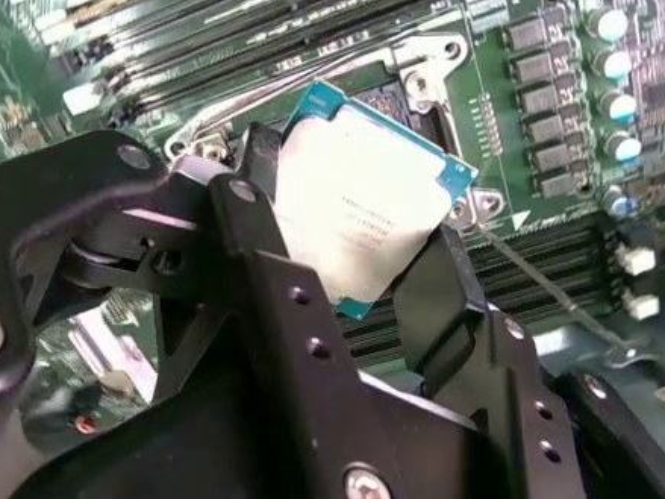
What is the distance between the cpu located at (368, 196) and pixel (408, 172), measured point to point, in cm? Around 1.1 cm.
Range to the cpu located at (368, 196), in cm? Around 14.9 cm.
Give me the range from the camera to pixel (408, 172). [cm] Around 14.8 cm.
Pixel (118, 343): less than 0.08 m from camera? No.
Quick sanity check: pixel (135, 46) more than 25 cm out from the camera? No.
